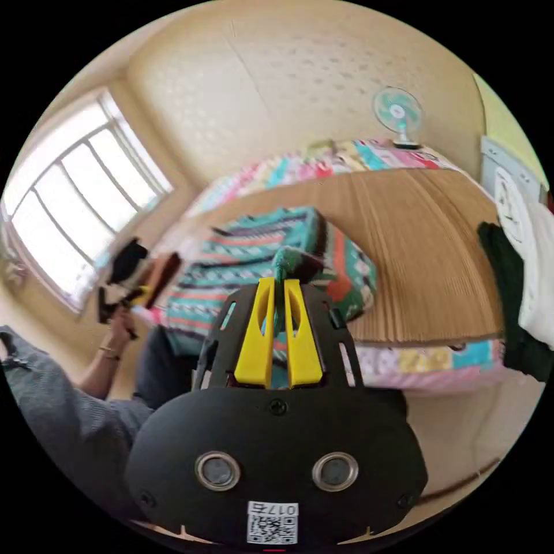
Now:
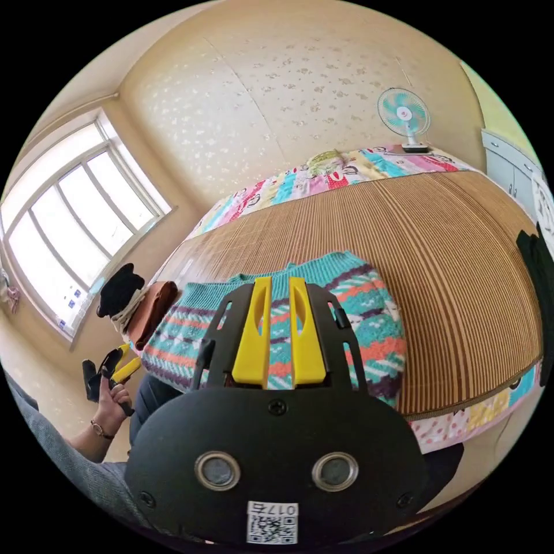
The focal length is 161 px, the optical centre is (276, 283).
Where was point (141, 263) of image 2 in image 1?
[142, 238]
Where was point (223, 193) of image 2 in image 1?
[220, 173]
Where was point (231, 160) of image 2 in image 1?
[231, 143]
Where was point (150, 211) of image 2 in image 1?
[152, 189]
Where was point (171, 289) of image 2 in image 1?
[175, 259]
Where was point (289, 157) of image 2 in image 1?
[285, 142]
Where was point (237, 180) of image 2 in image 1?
[235, 161]
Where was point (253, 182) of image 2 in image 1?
[250, 163]
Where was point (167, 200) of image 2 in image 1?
[168, 179]
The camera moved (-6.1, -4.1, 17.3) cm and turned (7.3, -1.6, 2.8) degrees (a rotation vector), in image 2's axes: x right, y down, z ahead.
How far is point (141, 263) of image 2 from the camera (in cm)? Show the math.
Same point in image 1: (142, 238)
Lens distortion: too large to triangulate
Estimated depth ≈ 148.9 cm
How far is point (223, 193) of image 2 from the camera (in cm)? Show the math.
Same point in image 1: (220, 173)
Lens distortion: too large to triangulate
Estimated depth ≈ 188.4 cm
